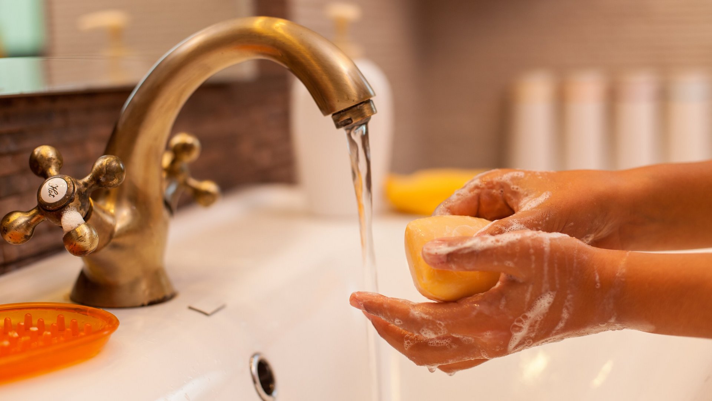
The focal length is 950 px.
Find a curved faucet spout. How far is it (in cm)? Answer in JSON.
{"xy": [152, 130], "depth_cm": 54.6}
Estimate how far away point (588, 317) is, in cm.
46.4
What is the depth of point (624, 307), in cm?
46.3
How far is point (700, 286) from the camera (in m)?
0.459
